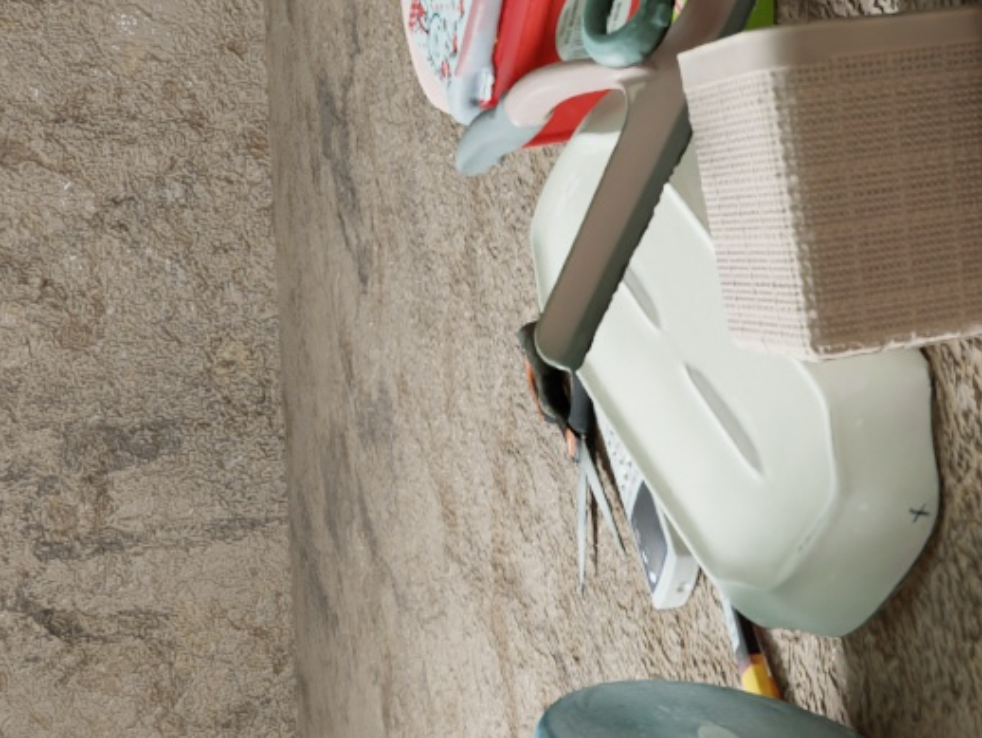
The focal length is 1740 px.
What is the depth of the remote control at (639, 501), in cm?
97.1
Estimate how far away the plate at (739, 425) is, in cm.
73.1
